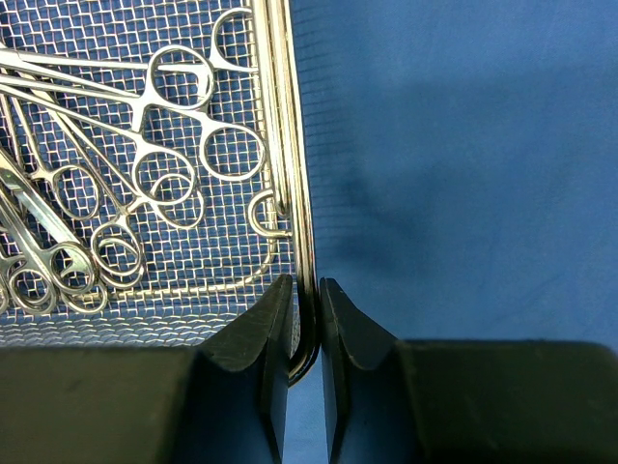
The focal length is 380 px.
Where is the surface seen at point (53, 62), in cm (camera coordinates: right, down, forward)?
(-11.5, -7.6, 17.0)

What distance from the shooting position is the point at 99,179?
7.19 inches

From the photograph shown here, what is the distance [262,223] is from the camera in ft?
0.622

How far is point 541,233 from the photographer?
0.591 ft

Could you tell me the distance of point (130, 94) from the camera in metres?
0.170

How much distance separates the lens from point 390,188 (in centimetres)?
18.1

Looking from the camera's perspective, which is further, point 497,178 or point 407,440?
point 497,178

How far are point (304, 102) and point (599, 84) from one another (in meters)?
0.130

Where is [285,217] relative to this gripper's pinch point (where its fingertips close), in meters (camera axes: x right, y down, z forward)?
(-0.007, -0.025, 0.026)

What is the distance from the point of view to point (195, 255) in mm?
191

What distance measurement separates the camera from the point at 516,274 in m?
0.185

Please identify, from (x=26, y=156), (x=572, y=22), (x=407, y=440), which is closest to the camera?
(x=407, y=440)

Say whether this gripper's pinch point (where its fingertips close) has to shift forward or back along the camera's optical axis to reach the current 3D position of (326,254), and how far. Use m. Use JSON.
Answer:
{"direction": "forward", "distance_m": 0.040}

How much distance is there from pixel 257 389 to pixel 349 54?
0.154 meters

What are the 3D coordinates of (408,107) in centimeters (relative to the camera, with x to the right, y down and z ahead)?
(4.7, -5.6, 17.3)

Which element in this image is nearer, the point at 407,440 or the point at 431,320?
the point at 407,440

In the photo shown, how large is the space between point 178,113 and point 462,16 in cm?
13.3

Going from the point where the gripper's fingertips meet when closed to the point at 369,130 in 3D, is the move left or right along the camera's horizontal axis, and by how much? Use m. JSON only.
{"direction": "right", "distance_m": 0.032}

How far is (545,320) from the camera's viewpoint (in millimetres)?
189

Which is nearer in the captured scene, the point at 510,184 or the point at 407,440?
the point at 407,440

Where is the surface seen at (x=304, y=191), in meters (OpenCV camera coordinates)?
(-0.001, -0.014, 0.135)

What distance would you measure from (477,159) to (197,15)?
142 mm

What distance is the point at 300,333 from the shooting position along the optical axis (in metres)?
0.131

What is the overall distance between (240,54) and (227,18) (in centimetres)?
1.6

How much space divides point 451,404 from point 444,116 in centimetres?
16.5

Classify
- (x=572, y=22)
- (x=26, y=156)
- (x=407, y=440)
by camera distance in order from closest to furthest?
(x=407, y=440)
(x=572, y=22)
(x=26, y=156)

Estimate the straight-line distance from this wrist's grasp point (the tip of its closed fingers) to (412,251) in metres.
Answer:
0.066
